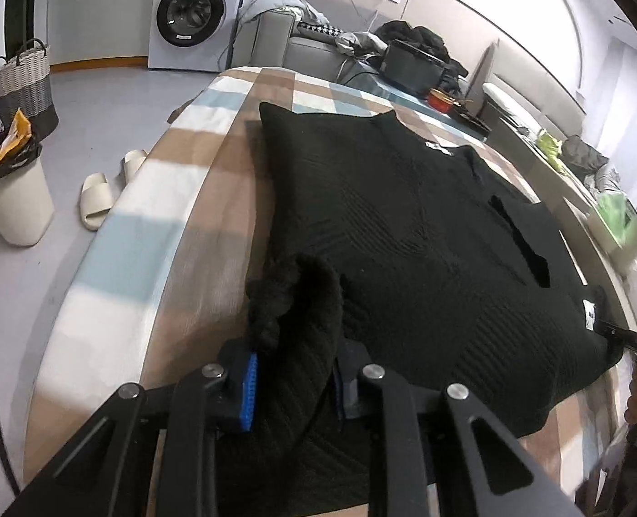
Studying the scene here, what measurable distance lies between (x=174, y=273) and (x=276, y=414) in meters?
0.12

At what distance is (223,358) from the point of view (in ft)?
0.29

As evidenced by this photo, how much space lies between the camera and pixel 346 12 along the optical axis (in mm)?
1885

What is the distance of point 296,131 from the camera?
250 millimetres

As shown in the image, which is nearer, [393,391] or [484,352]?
[393,391]

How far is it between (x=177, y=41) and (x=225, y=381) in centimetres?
258.0

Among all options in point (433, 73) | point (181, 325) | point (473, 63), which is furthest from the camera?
point (473, 63)

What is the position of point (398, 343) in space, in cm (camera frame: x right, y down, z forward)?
(4.7, 4.9, 15.4)

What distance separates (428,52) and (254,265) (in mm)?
2016

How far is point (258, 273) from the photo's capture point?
0.598ft

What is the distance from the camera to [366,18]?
1932mm

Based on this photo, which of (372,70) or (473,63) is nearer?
(372,70)

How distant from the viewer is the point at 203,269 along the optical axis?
170mm

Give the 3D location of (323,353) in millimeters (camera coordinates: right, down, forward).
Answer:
(2, 33, 93)

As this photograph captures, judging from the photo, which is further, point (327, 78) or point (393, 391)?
point (327, 78)

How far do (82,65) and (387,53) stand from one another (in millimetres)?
2863

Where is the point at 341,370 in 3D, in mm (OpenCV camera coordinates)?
(8, 36, 86)

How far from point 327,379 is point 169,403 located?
0.169 feet

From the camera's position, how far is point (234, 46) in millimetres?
1685

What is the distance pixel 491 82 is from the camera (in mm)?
2180

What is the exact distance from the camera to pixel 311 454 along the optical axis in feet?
0.33

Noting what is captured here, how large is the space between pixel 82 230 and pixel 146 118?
35.63 inches

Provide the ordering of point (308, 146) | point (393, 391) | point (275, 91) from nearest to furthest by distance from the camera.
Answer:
point (393, 391), point (308, 146), point (275, 91)
